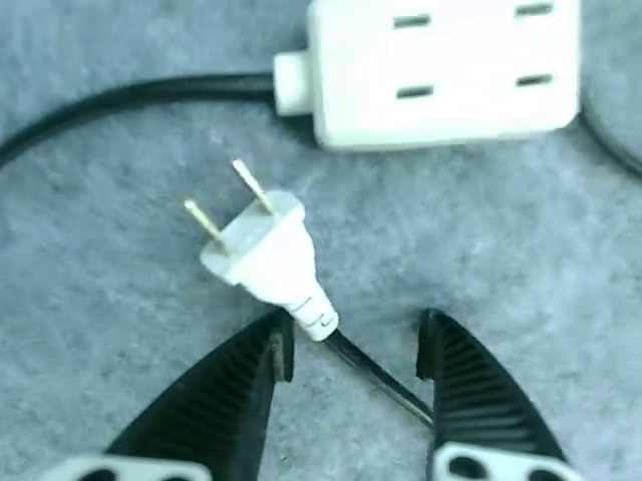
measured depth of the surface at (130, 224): 4.8 in
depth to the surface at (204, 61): 4.3 in
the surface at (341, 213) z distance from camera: 4.9 in
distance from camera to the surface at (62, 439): 5.6 in
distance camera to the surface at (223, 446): 3.2 in
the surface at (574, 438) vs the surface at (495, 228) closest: the surface at (495, 228)
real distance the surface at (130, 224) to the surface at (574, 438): 6.0 in
